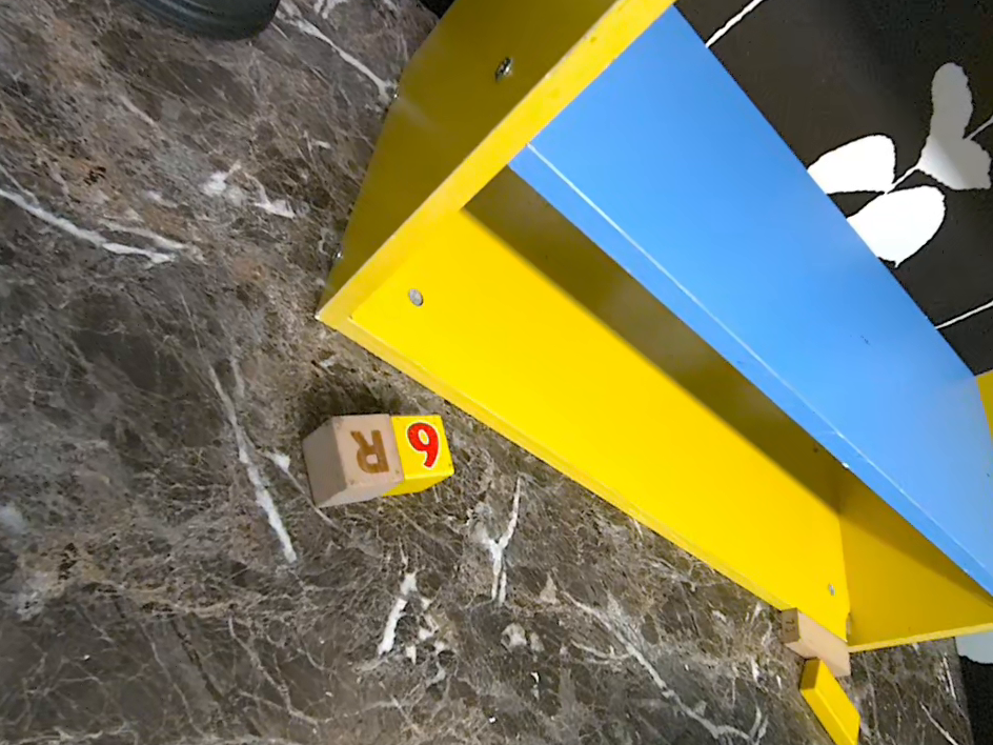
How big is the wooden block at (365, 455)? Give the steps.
Actual size ≈ 3.8 cm
Edges: (307, 467), (397, 450)
Apparent size = sqrt((397 - 307)^2 + (467 - 450)^2) = 92 px
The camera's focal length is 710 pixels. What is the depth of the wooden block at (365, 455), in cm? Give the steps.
Distance from the camera = focal length * actual size / apparent size = 710 * 3.8 / 92 = 29.3 cm
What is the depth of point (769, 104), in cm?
55.3
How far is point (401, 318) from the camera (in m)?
0.37
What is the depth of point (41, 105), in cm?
28.5
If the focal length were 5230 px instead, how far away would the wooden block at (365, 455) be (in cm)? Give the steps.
Distance from the camera = focal length * actual size / apparent size = 5230 * 3.8 / 92 = 216.0 cm
